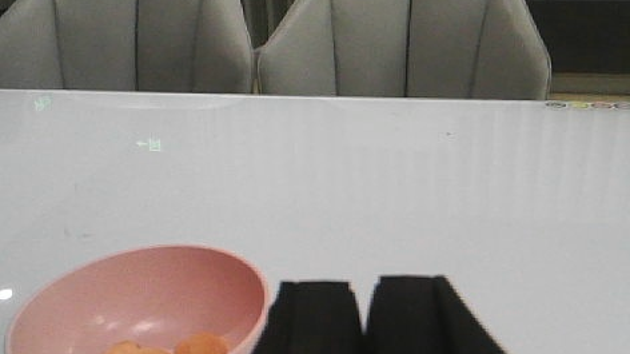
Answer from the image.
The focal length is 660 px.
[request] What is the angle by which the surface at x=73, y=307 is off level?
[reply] 68 degrees
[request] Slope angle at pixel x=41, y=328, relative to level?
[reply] 71 degrees
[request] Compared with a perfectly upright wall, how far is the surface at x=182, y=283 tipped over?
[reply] 25 degrees
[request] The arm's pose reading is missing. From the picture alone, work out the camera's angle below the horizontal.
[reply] 24 degrees
